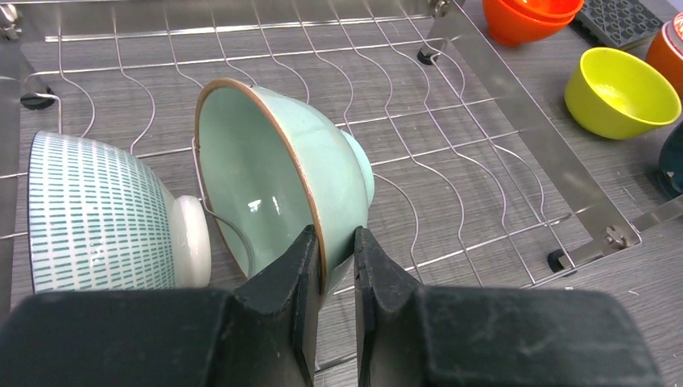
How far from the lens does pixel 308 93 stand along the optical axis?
0.34m

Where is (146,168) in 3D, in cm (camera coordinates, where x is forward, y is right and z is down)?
(15.5, -8.7, -1.2)

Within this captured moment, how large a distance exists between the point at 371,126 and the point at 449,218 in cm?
11.4

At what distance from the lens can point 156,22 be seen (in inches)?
13.45

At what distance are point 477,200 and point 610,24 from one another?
15.39 inches

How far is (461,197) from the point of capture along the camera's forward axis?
1.035 feet

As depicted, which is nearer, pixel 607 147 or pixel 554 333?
pixel 554 333

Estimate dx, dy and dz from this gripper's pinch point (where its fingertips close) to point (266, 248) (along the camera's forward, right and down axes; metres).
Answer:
(0.045, -0.039, 0.012)

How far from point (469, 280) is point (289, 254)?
0.21 metres

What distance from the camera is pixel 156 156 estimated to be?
0.913 feet

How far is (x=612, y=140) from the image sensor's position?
0.40 meters

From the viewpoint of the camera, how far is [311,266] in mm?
100

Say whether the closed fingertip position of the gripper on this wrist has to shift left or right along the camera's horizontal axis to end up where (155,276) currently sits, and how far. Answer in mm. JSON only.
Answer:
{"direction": "left", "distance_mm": 66}

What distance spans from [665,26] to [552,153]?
1.080 ft

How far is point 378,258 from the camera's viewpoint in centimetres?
10.4

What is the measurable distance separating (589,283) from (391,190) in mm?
189

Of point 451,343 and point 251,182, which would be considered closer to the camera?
point 451,343

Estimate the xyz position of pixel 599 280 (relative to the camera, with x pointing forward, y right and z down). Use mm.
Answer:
(299, 225, 74)

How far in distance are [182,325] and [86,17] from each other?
1.313 ft

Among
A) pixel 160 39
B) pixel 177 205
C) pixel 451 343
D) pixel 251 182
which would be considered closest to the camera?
pixel 451 343

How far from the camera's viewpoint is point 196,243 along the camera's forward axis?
0.15m

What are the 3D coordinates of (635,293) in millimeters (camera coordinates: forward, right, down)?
(300, 256, 85)

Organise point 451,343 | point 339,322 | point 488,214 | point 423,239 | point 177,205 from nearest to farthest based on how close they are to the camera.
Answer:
point 451,343
point 177,205
point 339,322
point 423,239
point 488,214

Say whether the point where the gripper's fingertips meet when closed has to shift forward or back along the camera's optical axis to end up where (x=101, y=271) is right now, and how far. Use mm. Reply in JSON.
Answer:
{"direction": "back", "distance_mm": 36}

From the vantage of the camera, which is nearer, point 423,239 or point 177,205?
point 177,205

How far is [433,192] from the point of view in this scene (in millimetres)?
313

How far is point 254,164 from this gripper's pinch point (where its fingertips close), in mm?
69
